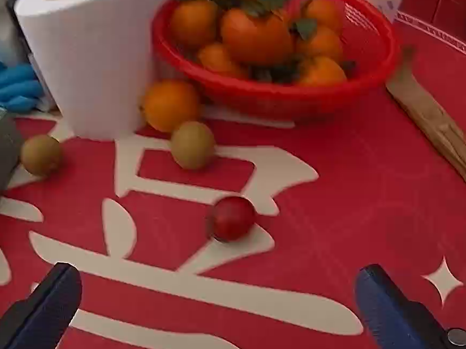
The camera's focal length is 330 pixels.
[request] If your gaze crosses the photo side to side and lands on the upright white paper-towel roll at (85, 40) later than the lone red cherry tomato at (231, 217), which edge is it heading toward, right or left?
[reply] left
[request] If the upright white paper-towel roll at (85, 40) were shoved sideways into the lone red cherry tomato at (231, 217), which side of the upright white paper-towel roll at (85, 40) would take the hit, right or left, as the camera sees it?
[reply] right
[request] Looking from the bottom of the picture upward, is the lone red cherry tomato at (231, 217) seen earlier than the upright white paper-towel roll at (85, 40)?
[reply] yes
